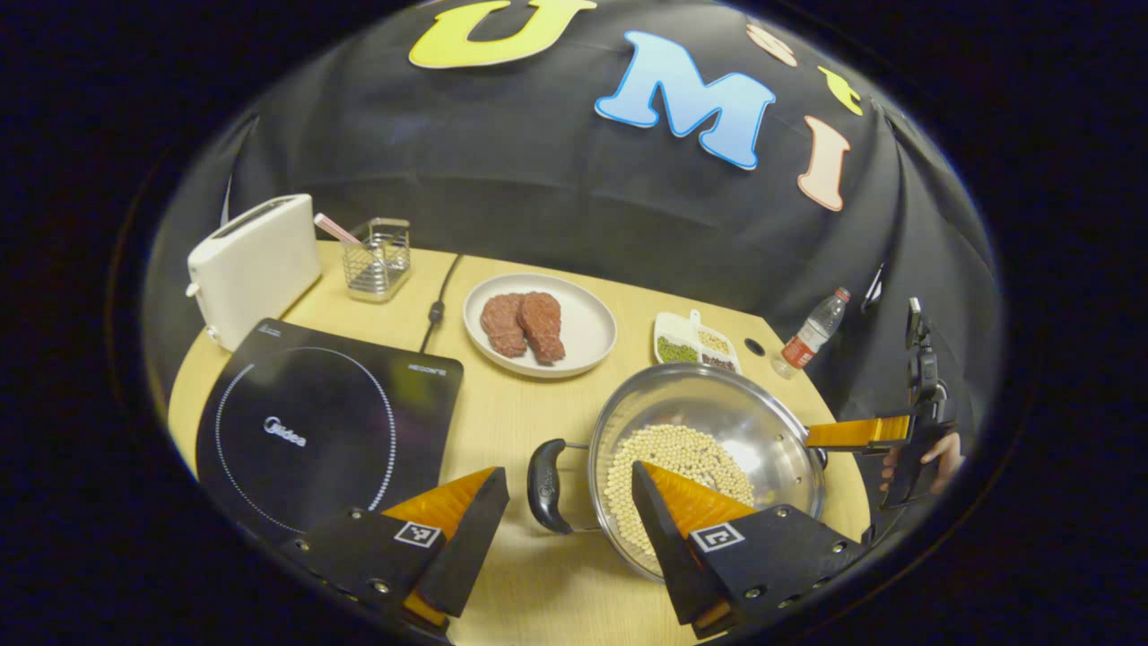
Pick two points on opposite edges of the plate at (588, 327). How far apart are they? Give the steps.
True size: about 21.3 cm
Edges: (465, 325), (616, 325)
Size in the image = 616 - 465 = 151 px
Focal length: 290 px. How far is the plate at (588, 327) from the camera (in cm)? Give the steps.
Distance = focal length * true size / size in the image = 290 * 21.3 / 151 = 40.9 cm
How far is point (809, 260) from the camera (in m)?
0.619
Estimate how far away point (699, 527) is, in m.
0.077
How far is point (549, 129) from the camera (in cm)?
39.3
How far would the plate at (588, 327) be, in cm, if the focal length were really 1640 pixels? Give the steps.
Distance = focal length * true size / size in the image = 1640 * 21.3 / 151 = 231.3 cm
